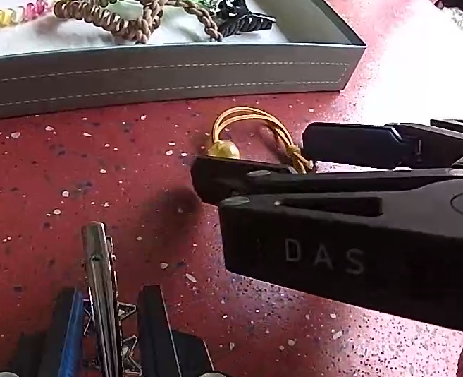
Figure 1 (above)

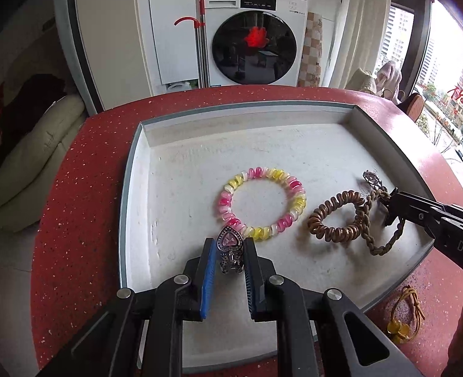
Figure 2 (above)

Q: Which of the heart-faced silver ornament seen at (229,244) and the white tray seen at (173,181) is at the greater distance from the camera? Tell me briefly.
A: The white tray is farther.
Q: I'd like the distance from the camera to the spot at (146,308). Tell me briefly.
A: Estimated at 6.0 cm.
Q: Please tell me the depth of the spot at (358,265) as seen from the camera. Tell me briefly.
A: 11.5 cm or so.
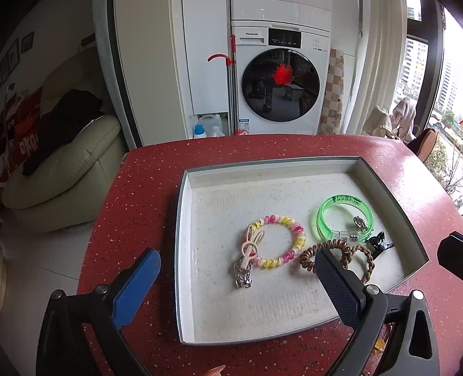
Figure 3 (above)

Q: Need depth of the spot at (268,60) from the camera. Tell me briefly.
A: Roughly 86.6 cm.
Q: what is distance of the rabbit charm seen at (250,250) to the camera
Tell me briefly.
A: It's roughly 18.5 cm from the lens.
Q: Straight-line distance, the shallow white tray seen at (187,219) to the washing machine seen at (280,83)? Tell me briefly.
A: My estimate is 106.4 cm.
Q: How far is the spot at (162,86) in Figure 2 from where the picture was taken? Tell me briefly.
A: It's roughly 96.8 cm from the lens.
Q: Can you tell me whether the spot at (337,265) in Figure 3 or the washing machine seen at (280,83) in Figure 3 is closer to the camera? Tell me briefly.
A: Closer: the spot at (337,265) in Figure 3
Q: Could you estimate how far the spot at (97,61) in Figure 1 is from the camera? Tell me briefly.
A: Estimated at 17.0 cm.
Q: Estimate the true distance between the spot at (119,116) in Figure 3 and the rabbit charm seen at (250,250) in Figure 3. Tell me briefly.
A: I get 96.5 cm.
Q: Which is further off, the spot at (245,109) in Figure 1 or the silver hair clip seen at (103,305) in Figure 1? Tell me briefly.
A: The spot at (245,109) in Figure 1 is the farther one.
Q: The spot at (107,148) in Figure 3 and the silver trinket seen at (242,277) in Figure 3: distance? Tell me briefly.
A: About 85.1 cm, straight-line.
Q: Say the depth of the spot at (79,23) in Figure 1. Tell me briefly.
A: 22.4 cm, roughly.
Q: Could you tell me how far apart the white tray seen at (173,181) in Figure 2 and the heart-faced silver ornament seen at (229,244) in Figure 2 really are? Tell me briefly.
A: Approximately 8.2 cm.
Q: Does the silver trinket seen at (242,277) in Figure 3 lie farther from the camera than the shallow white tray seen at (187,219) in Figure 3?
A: No.
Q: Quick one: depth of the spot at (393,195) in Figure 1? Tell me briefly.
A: Around 9.9 cm.
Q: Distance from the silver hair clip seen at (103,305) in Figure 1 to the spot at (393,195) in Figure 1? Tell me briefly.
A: It comes to 7.8 cm.
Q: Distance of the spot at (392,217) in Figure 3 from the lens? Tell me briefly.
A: About 19.2 cm.
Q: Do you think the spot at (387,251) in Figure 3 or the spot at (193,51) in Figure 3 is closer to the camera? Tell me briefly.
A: Closer: the spot at (387,251) in Figure 3
